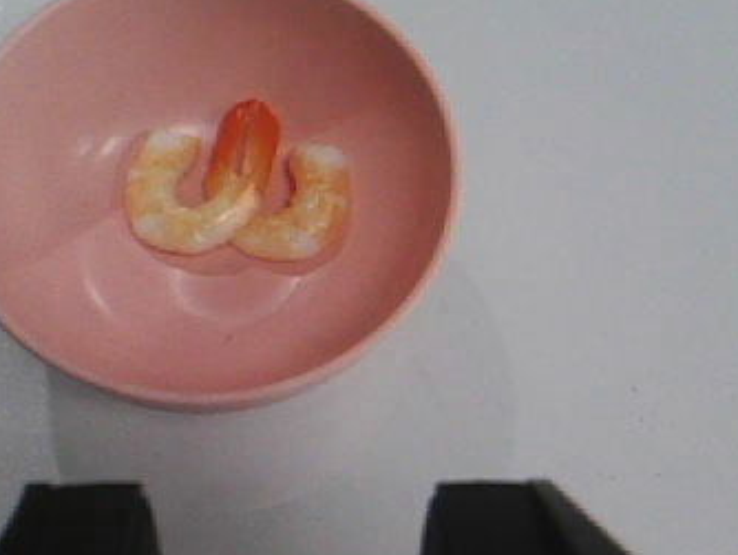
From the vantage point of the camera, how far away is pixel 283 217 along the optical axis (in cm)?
32.9

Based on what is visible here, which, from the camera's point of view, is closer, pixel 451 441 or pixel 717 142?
pixel 451 441

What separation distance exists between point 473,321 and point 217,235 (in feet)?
0.270

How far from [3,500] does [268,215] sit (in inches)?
4.46

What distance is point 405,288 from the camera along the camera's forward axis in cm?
28.4

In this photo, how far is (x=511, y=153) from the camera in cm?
36.4

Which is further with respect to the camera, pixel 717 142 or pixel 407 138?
pixel 717 142

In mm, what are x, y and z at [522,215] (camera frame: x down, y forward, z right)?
(-20, 354, 49)

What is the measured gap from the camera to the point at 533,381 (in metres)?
0.330

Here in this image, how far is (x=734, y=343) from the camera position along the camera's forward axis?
342 millimetres

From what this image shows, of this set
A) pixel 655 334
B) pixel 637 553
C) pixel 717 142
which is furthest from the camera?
pixel 717 142

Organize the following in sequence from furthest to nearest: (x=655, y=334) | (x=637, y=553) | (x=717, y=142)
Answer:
(x=717, y=142) → (x=655, y=334) → (x=637, y=553)

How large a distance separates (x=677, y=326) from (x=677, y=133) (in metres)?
0.070

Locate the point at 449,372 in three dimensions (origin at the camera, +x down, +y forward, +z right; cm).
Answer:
(2.8, 32.9, 2.4)

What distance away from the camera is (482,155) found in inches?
14.27

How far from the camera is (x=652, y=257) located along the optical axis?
0.352 m

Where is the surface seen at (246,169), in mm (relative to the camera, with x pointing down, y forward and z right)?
(-33, 330, -37)

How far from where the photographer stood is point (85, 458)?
1.005 feet

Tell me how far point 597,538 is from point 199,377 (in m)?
0.218

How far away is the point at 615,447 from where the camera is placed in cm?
32.4

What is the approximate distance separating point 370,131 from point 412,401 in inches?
3.19

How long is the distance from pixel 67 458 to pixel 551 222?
16.7 cm

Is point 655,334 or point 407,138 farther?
point 655,334
